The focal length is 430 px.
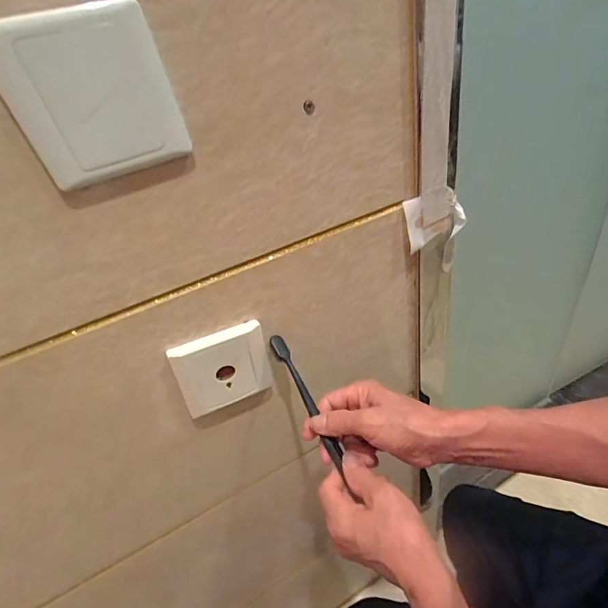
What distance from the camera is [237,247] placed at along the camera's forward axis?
1.169 feet

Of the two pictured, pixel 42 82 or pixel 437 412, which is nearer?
pixel 42 82

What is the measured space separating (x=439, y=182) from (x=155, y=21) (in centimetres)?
25.4

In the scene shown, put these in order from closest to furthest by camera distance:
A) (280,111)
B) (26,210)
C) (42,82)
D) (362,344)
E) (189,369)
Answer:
1. (42,82)
2. (26,210)
3. (280,111)
4. (189,369)
5. (362,344)

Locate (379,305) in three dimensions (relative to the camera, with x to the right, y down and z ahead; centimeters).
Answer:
(8.7, 0.3, 47.3)

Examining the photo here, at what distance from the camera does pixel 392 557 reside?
0.30 m

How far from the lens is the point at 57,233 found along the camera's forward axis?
29.8 centimetres

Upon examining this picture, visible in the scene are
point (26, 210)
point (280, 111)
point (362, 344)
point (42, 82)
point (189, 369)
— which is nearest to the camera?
point (42, 82)

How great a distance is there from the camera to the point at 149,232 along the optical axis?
1.057 ft

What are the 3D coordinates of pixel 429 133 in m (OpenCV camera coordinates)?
(0.112, -0.150, 0.378)

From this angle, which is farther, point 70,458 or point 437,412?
point 70,458

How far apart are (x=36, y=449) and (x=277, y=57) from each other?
35.1 cm

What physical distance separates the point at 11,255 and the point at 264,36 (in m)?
0.21

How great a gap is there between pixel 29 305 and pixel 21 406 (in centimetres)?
8.5

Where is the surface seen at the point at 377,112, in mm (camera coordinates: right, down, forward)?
(62, -155, 355)

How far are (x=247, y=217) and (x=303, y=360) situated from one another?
0.556 feet

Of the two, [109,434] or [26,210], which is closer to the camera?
[26,210]

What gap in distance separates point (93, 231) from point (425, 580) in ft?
1.08

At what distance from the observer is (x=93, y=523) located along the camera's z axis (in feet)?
1.44

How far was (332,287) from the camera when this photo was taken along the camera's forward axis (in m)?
0.42

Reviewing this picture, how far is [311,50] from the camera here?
0.31m

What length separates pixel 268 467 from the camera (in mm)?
509

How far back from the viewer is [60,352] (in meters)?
0.34
